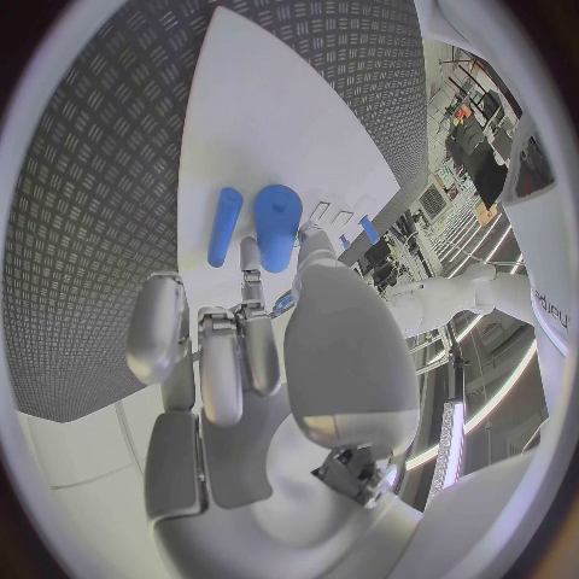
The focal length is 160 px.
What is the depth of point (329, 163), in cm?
11.9
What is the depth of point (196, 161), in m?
0.066
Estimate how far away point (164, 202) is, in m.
0.072
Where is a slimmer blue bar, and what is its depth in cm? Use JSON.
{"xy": [222, 224], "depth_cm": 8.9}
